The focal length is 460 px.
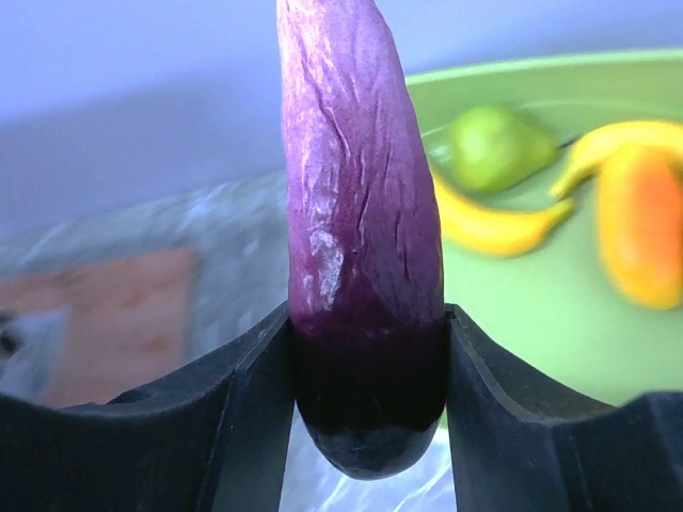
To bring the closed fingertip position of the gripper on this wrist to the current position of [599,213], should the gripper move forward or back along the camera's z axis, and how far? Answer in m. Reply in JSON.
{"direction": "forward", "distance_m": 0.162}

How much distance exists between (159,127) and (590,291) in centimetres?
42.1

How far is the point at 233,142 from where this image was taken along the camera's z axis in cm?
48.7

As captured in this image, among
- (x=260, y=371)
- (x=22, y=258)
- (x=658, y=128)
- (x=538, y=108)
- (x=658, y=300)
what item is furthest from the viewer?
(x=22, y=258)

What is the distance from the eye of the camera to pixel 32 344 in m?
0.58

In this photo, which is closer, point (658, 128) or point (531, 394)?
point (531, 394)

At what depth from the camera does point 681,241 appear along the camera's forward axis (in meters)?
0.28

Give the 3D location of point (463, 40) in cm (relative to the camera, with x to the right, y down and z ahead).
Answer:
(9.5, -16.7, 34.8)

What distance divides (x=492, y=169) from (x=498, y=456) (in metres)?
0.32

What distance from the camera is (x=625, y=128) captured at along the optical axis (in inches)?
12.93

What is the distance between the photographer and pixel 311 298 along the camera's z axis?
0.11 meters

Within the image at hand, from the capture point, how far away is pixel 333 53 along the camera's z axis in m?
0.11

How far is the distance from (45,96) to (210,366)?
0.45 meters

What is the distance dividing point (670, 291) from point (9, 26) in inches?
20.00

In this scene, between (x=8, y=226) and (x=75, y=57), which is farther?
(x=8, y=226)

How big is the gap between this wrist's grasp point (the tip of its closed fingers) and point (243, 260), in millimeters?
369

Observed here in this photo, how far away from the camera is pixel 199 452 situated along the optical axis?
0.216 ft

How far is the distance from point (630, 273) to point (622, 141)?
0.352ft

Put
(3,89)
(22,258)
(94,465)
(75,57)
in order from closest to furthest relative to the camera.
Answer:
1. (94,465)
2. (75,57)
3. (3,89)
4. (22,258)

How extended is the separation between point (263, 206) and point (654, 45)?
392 mm

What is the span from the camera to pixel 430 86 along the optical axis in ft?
1.23

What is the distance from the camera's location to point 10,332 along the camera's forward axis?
1.765 ft

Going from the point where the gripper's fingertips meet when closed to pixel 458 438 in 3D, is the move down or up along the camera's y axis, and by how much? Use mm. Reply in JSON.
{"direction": "down", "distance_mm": 22}

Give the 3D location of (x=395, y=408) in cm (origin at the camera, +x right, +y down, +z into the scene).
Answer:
(1.4, 3.8, 11.6)

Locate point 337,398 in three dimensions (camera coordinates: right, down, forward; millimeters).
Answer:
(-1, 36, 116)

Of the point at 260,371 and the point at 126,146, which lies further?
the point at 126,146

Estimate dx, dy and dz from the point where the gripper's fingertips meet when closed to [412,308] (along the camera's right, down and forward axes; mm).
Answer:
(7, -5, -38)
